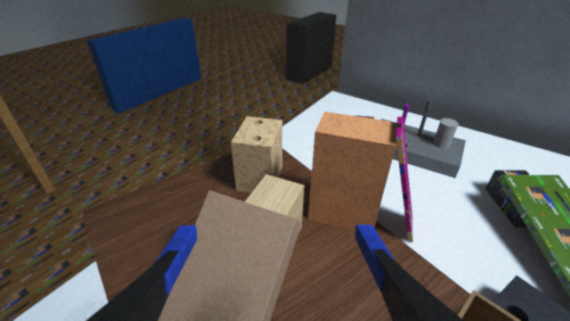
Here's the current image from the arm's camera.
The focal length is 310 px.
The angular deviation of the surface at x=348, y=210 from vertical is 0 deg.
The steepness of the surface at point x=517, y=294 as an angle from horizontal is 0 deg.
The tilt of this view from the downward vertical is 53 deg.
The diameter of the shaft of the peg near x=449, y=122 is 25mm.
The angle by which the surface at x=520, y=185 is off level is 10 deg.
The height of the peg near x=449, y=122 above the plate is 38mm.
